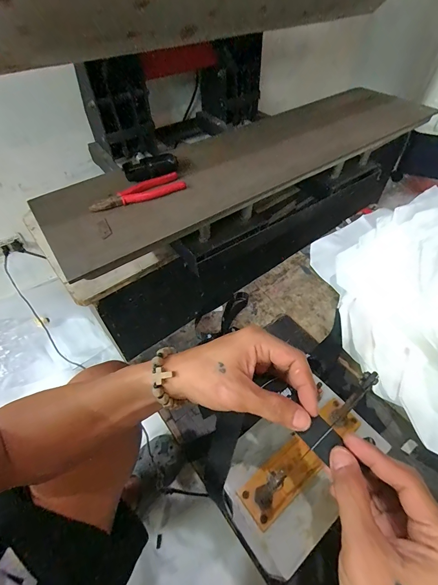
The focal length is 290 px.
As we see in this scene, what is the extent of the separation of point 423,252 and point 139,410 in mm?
472

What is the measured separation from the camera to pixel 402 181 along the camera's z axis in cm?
127.6

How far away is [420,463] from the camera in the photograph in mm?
426

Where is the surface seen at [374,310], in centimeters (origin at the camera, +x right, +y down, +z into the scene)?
(27.7, 3.3, 52.1)

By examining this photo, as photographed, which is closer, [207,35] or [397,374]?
[397,374]

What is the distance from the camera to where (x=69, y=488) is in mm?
373

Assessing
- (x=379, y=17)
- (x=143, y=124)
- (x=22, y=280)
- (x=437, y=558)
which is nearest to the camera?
(x=437, y=558)

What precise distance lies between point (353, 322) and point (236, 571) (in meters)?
0.584

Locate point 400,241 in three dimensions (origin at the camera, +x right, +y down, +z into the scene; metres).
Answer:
(0.325, -0.091, 0.522)

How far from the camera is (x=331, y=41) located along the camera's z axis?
4.257 feet

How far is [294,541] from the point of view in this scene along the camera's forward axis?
0.273 metres

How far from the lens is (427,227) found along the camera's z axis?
1.645ft

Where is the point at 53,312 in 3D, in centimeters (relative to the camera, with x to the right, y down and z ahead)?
(-67.5, 8.1, 119.2)

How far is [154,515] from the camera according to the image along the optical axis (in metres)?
0.684

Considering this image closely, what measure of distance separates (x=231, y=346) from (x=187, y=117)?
3.456 feet

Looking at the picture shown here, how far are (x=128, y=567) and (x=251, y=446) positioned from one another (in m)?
0.311

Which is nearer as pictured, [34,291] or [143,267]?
[143,267]

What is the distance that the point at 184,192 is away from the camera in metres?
0.562

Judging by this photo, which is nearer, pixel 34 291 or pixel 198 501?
pixel 198 501

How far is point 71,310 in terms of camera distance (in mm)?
1212

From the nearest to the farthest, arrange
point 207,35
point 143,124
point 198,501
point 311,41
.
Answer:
point 207,35 < point 198,501 < point 143,124 < point 311,41

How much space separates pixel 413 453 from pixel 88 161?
111.0cm

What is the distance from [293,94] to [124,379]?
5.364ft
